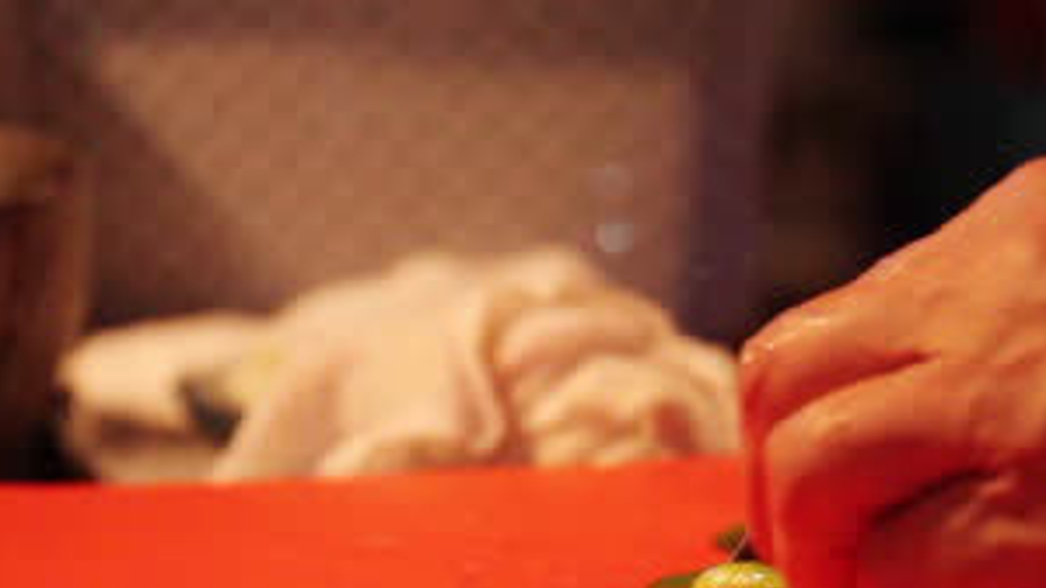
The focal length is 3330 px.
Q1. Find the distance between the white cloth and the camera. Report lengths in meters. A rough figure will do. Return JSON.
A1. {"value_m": 1.4}

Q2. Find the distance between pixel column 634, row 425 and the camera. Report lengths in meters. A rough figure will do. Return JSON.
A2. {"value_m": 1.4}

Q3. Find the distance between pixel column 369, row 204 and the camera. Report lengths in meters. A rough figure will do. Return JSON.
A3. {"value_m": 1.9}

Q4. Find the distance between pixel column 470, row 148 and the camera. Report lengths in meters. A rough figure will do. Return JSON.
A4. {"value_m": 1.9}

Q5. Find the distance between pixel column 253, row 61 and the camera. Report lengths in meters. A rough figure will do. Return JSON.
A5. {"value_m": 1.9}

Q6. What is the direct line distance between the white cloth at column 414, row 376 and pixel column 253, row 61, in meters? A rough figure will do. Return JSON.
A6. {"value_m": 0.5}

